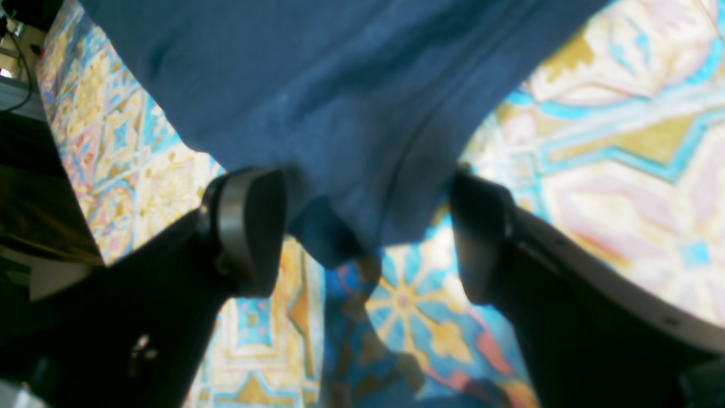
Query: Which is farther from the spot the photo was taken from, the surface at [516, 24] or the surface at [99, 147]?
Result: The surface at [99, 147]
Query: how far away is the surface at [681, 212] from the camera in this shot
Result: 8.0 centimeters
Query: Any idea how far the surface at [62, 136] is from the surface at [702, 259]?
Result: 49.3 centimeters
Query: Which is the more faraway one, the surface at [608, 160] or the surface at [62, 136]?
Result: The surface at [62, 136]
